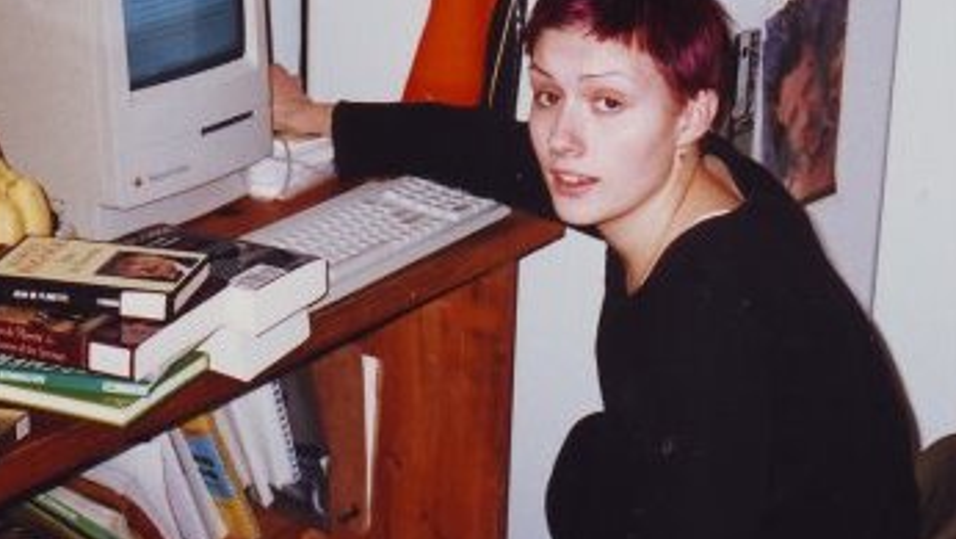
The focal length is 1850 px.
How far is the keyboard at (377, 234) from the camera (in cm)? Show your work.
Opposite edges: (248, 239), (507, 210)
Actual size ≈ 29.9 cm
Apparent size = √((507 - 248)² + (239 - 210)²) = 261 px
Distance from the camera = focal length · actual size / apparent size = 1850 · 29.9 / 261 = 211.9 cm
